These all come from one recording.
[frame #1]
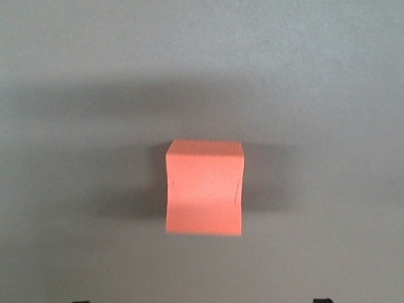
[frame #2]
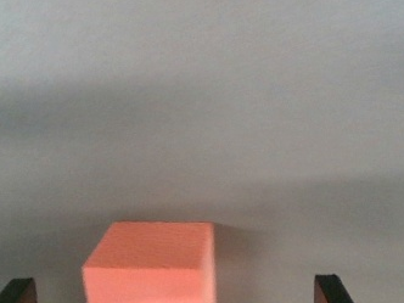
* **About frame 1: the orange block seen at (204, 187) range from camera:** 29.1 cm.
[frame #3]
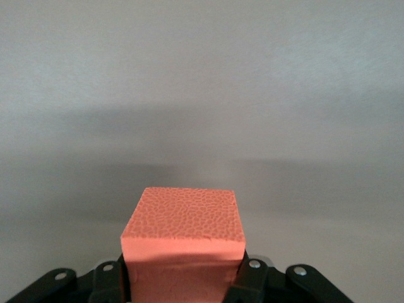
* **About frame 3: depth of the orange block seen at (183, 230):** 11.9 cm.
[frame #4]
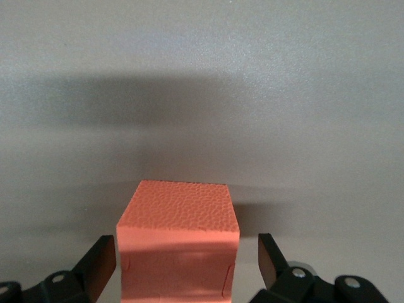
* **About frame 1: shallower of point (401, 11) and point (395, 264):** Point (401, 11).
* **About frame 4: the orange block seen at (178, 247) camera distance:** 12.1 cm.
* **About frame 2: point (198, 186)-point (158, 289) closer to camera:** Point (158, 289).
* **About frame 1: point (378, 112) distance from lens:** 32.0 cm.
